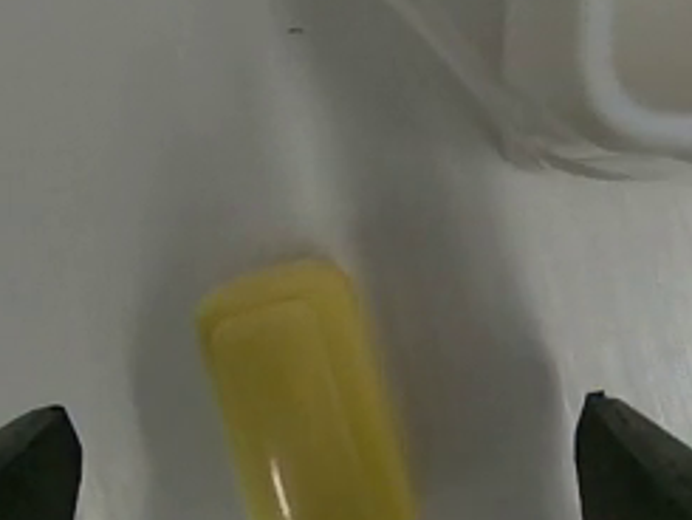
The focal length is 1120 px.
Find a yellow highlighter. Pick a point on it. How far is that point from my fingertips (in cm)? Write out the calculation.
Where the fingertips would meet: pixel (324, 425), depth ~ 14.9 cm
Yellow highlighter: pixel (286, 329), depth ~ 15.6 cm
Ahead = object depth - fingertip depth = 15.6 - 14.9 = 0.7 cm
Right of the fingertips ~ -0.6 cm
Down from the fingertips ~ -1.2 cm
Distance = sqrt(ahead**2 + right**2 + down**2) = sqrt(0.7**2 + (-0.6)**2 + (-1.2)**2) = 1.5 cm
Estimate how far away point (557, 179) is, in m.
0.166
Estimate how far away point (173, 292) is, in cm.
17.1
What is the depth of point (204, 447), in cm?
17.3
